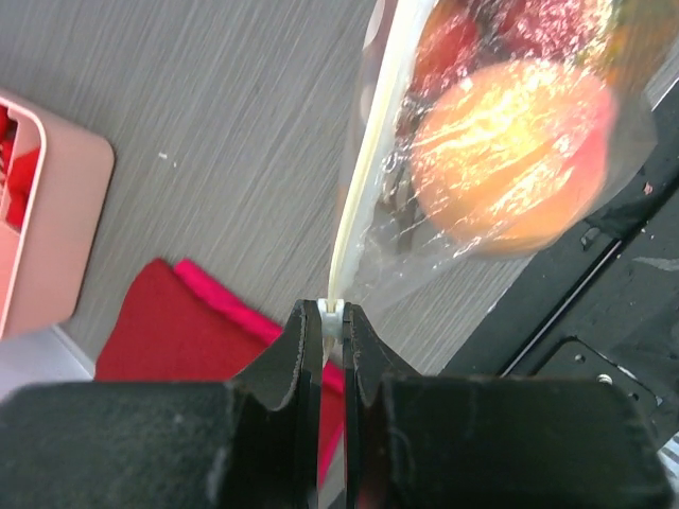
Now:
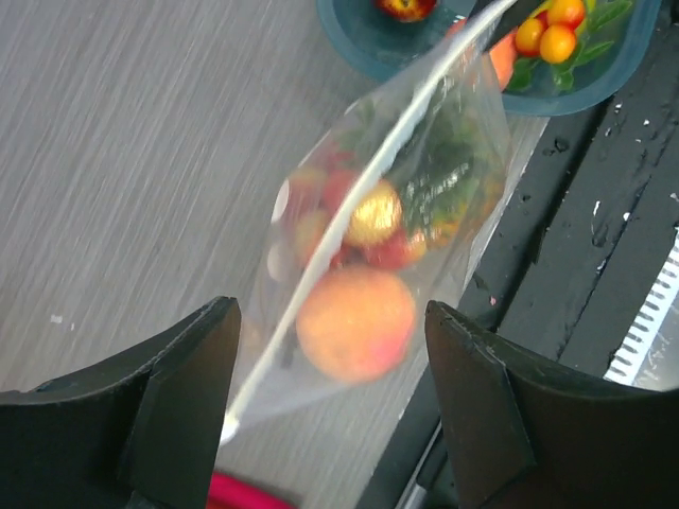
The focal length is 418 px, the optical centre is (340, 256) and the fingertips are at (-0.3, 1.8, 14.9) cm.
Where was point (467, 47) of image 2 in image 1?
out of view
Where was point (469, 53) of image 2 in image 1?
out of view
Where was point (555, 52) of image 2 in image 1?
out of view
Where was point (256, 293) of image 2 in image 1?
[349, 144]
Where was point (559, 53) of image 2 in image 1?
out of view
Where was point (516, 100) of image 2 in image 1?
out of view
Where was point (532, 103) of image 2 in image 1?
out of view
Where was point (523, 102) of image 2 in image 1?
out of view
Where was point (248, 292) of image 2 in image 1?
[341, 142]
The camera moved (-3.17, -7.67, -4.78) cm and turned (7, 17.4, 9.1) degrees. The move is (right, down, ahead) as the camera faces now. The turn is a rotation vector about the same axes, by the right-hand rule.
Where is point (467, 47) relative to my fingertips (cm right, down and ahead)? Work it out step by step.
Same point in image 1: out of view, so can't triangulate
Depth: about 15.4 cm
Right of the camera = (x - centre x) * depth / focal length = (467 - 340) * 15.4 / 418 = 4.7 cm
Down from the camera = (y - centre y) * depth / focal length = (47 - 256) * 15.4 / 418 = -7.7 cm
From the fingertips = (right, down, depth) - fingertips = (4.7, -7.7, 15.4) - (-0.3, 1.8, 14.9) = (5.0, -9.5, 0.5) cm
Between the fingers? no
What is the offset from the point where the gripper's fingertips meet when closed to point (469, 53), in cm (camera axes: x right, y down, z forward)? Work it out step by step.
Same point in image 1: out of view, so can't triangulate
Depth: about 15.5 cm
Right of the camera = (x - centre x) * depth / focal length = (469 - 340) * 15.5 / 418 = 4.8 cm
Down from the camera = (y - centre y) * depth / focal length = (53 - 256) * 15.5 / 418 = -7.5 cm
From the fingertips = (right, down, depth) - fingertips = (4.8, -7.5, 15.5) - (-0.3, 1.8, 14.9) = (5.1, -9.3, 0.6) cm
Between the fingers? no
